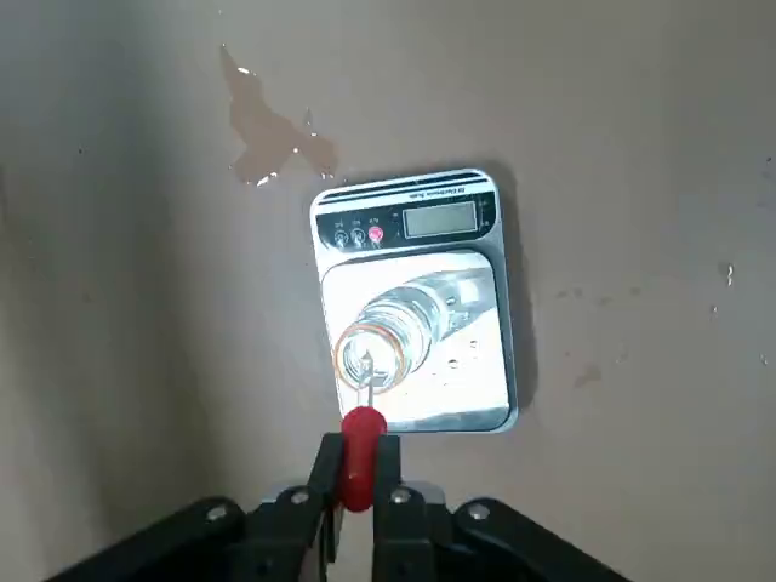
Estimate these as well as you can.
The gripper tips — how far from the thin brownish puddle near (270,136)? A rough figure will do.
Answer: 32 cm
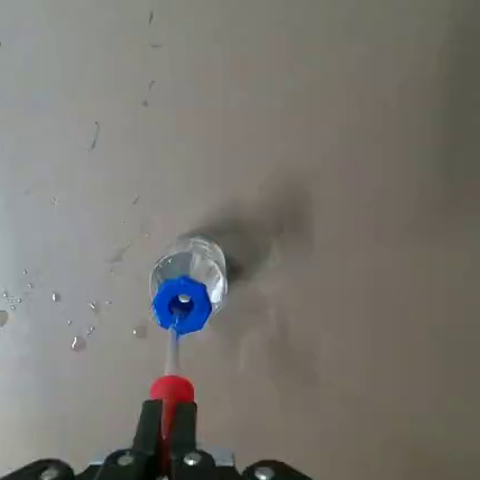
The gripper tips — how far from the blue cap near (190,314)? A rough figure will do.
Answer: 11 cm
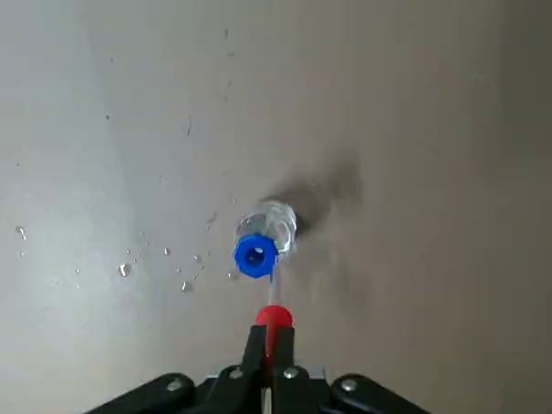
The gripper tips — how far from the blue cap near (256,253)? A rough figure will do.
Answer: 14 cm
